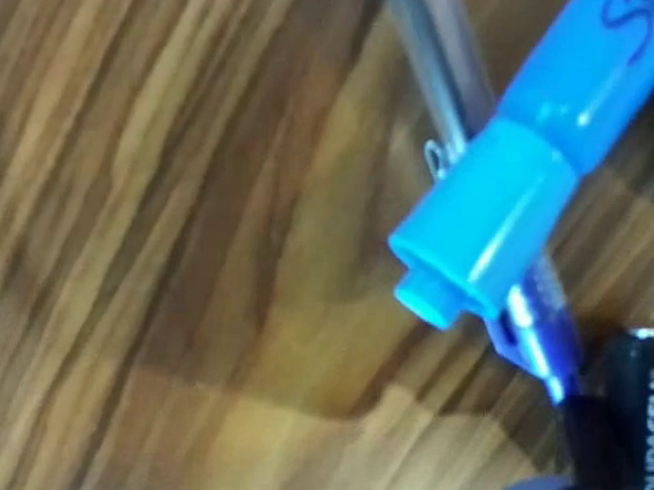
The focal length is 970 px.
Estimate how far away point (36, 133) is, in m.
0.148
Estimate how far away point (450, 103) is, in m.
0.154
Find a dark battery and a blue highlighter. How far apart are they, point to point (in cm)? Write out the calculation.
Dark battery: at (648, 413), depth ≈ 15.9 cm
Blue highlighter: at (589, 89), depth ≈ 14.0 cm
Offset in the image plane ≈ 4.9 cm
Depth offset = 15.9 - 14.0 = 1.9 cm
Straight-line distance = sqrt(offset in the image plane^2 + depth offset^2) = sqrt(4.9^2 + 1.9^2) = 5.3 cm
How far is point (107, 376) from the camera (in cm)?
16.0
